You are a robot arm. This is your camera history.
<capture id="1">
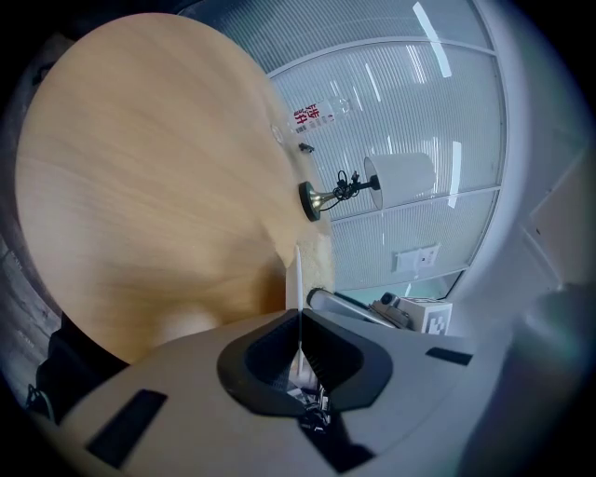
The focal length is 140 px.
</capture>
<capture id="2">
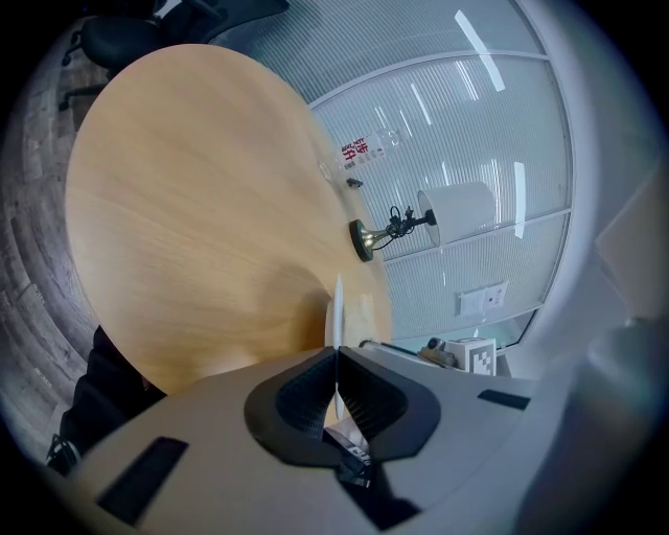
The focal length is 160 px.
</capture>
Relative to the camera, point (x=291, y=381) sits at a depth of 2.6 inches.
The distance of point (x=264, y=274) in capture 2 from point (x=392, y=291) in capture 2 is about 50.7 inches.
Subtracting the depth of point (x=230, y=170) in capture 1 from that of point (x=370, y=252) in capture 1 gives 44.5 inches.
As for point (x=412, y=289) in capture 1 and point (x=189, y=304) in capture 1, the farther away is point (x=412, y=289) in capture 1.
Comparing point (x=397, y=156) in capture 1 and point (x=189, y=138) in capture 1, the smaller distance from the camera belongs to point (x=189, y=138) in capture 1.
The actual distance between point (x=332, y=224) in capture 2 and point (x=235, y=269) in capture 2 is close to 9.7 inches.
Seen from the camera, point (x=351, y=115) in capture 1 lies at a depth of 25.0 inches.
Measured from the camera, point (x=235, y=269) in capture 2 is 4.7 inches away.
